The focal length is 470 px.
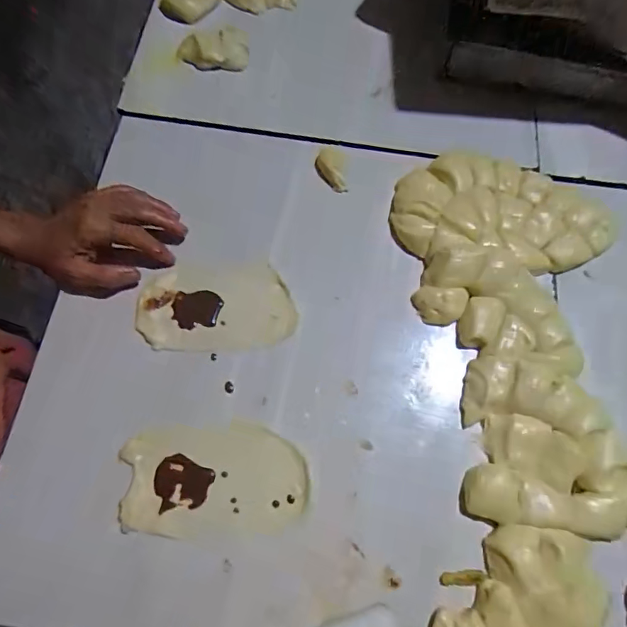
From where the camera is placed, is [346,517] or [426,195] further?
[426,195]

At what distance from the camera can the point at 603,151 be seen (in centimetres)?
58.6

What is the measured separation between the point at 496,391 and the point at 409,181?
24.3 centimetres

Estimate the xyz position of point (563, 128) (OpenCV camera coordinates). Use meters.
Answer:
(0.311, -0.230, 0.578)

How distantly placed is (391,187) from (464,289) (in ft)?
0.468

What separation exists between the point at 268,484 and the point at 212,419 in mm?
77

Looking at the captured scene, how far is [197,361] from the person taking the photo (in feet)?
1.450

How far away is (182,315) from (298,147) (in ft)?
0.771

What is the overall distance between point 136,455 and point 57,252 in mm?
200

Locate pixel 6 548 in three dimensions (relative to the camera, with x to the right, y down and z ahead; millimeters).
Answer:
(-255, 195, 390)

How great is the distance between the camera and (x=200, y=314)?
1.501 ft

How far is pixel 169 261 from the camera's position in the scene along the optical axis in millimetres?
463

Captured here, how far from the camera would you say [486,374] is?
0.440 m

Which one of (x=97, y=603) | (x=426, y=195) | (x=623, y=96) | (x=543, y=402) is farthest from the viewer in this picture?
(x=623, y=96)

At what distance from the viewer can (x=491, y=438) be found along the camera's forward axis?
42.9 cm

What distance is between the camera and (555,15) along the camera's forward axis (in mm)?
488

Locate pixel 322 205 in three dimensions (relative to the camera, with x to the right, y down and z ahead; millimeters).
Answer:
(11, -133, 570)

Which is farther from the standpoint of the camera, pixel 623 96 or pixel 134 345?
pixel 623 96

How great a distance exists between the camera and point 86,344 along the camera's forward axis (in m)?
0.429

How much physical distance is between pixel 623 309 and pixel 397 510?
368 mm

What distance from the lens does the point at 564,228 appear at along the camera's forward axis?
0.508m

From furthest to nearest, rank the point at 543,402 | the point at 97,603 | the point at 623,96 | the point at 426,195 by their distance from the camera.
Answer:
the point at 623,96 > the point at 426,195 > the point at 543,402 > the point at 97,603
